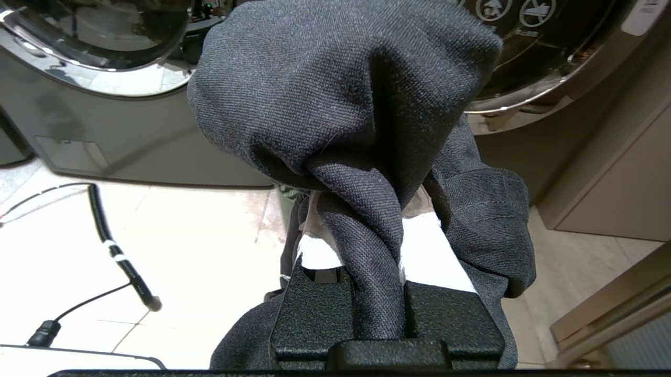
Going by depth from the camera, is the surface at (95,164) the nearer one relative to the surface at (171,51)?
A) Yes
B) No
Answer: B
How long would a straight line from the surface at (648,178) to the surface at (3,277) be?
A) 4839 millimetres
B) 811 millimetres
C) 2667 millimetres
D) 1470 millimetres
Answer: D
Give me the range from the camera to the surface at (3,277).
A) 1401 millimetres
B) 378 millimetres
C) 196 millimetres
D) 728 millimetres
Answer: D
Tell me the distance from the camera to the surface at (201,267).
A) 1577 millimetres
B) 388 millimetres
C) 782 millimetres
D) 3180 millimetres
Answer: C
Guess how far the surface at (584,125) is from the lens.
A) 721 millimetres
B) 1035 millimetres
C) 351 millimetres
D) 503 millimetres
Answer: A
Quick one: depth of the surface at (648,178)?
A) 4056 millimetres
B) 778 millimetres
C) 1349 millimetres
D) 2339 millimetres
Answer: B
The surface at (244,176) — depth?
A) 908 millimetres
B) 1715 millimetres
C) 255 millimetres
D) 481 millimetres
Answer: A
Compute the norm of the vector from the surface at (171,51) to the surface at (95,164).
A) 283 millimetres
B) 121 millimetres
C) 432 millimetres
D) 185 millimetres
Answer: C
